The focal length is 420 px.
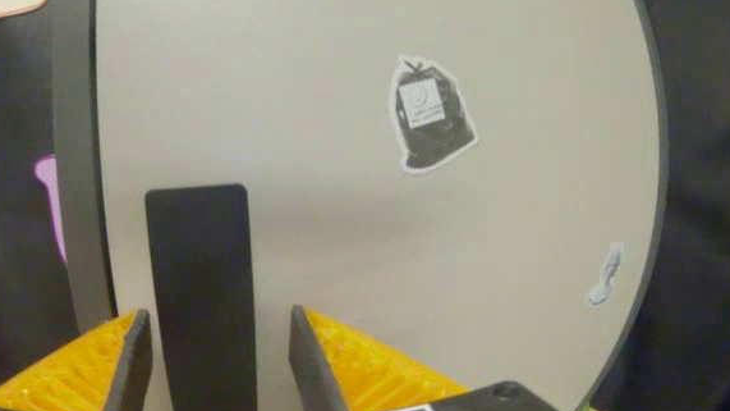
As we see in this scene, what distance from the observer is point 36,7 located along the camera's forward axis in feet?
1.611

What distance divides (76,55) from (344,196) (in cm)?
11.7

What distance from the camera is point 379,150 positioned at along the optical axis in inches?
6.30

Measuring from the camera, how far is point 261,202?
0.146 meters

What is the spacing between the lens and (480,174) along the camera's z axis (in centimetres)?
17.9

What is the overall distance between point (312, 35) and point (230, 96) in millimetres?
42

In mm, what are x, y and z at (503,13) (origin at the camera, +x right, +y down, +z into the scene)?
(75, -99, 177)

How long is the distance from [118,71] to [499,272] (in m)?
0.187

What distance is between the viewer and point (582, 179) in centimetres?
20.6

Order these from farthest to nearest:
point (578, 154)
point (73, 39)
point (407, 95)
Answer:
point (578, 154)
point (407, 95)
point (73, 39)

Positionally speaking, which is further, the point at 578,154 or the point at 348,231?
the point at 578,154

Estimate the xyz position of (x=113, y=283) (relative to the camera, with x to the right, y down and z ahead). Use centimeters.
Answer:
(-8.8, 3.6, 13.0)

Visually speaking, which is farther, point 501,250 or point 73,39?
point 501,250

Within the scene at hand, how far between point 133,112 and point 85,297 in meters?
0.082

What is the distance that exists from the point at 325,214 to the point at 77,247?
9.2 centimetres

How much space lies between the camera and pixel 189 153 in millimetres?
134

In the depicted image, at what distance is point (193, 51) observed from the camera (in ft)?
0.425

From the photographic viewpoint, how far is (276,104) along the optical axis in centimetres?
14.3

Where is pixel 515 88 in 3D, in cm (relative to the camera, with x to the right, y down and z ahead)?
(7.4, -5.7, 18.2)

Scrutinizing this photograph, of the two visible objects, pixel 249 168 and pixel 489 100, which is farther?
pixel 489 100

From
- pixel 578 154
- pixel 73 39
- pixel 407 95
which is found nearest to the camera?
pixel 73 39

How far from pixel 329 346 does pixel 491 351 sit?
4.43 inches

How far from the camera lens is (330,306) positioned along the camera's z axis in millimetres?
161
